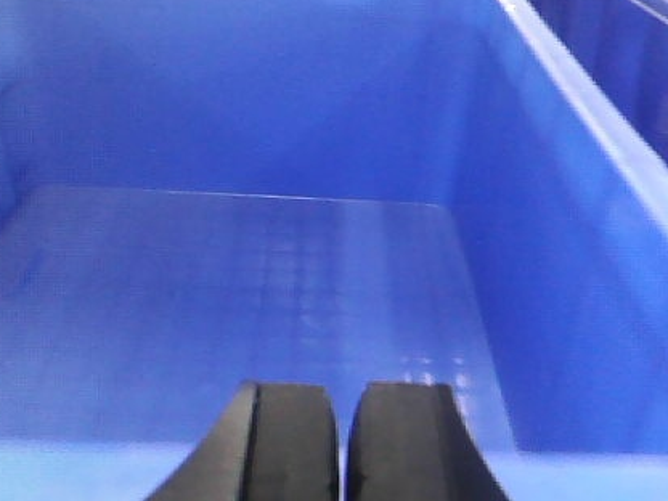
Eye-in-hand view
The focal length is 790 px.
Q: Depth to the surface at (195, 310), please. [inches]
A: 17.3 in
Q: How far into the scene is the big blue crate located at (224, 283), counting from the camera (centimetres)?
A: 46.3 cm
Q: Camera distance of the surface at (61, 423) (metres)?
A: 0.359 m
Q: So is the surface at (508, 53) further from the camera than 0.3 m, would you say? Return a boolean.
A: true
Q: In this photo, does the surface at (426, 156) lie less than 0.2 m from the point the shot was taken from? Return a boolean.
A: false
